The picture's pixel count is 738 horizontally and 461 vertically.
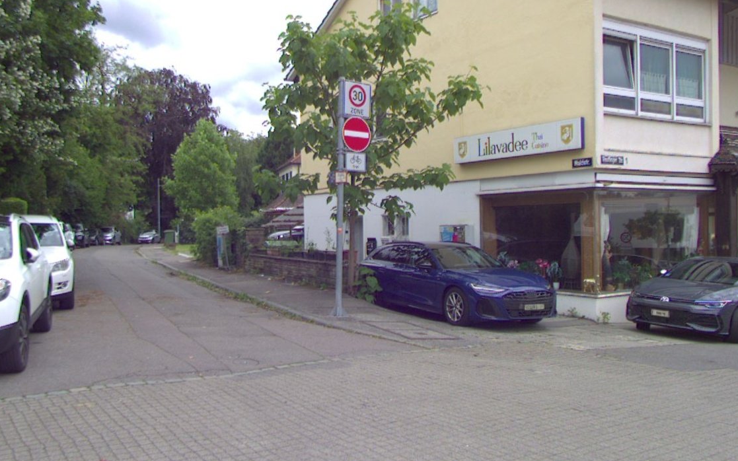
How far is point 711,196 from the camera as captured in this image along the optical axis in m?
16.2

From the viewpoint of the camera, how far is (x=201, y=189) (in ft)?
145

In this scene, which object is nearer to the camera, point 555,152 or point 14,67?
point 14,67

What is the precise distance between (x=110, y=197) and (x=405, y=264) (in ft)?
156

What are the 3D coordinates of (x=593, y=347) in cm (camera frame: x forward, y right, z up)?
(975, 315, -160)

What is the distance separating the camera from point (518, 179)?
15116 millimetres

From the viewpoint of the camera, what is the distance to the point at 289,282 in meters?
16.0

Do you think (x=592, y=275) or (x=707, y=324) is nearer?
(x=707, y=324)

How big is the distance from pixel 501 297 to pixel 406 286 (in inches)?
96.6

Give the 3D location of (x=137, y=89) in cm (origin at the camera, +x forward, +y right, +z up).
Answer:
(5458, -1996, 1172)

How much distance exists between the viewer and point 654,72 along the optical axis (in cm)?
1476

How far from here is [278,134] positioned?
46.8ft

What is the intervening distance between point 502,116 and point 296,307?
6747 millimetres

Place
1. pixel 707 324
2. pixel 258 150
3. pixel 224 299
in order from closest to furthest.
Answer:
pixel 707 324, pixel 224 299, pixel 258 150

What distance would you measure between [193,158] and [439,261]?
3270 centimetres

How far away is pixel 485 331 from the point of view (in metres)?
11.1

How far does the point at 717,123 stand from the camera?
1589cm

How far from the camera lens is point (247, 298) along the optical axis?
44.8ft

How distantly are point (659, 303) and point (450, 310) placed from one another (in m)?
3.70

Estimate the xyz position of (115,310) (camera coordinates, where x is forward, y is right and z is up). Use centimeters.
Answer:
(1102, -442, -134)

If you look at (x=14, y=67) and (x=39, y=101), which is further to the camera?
(x=39, y=101)

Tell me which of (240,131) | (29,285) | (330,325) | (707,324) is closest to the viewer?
(29,285)

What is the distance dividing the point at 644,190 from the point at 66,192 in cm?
3337
